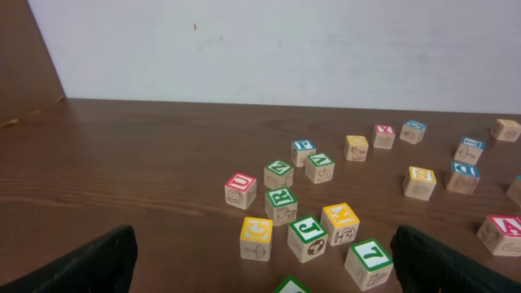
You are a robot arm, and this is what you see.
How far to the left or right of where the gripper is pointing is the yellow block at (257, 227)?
0.004m to the left to line up with the yellow block at (257, 227).
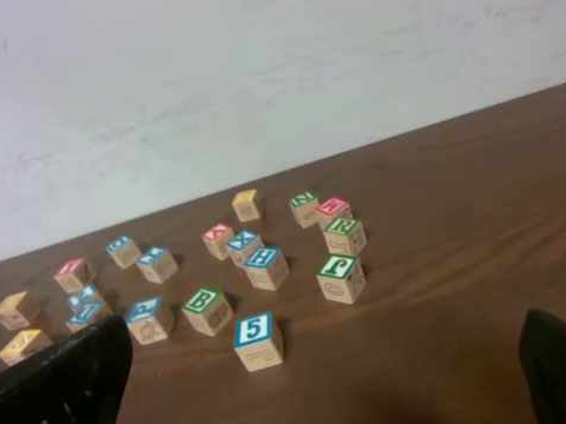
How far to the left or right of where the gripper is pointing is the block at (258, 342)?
0.047m to the left to line up with the block at (258, 342).
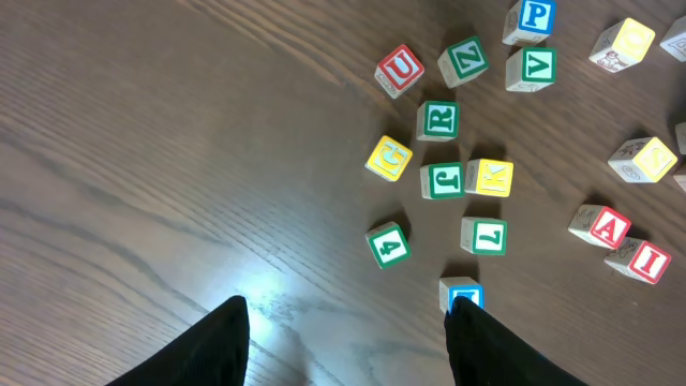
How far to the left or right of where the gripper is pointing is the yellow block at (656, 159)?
0.274m to the right to line up with the yellow block at (656, 159).
